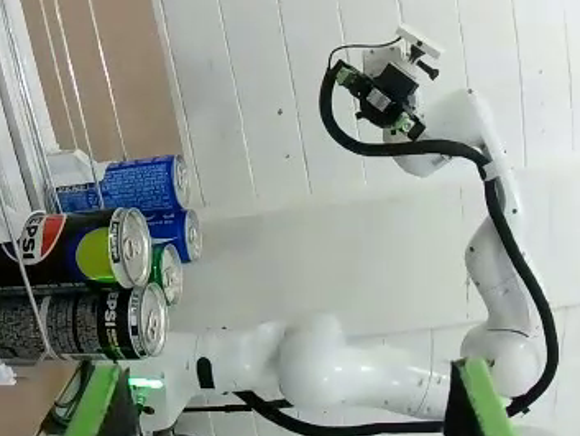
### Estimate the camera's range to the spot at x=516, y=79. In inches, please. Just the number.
70.7

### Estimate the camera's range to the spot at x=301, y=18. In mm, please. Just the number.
1786

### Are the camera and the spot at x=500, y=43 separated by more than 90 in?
Nope.

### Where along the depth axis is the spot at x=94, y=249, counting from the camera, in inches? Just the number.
14.3

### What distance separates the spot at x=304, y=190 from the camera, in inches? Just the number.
77.8

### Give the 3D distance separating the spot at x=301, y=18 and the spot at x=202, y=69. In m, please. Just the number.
0.361

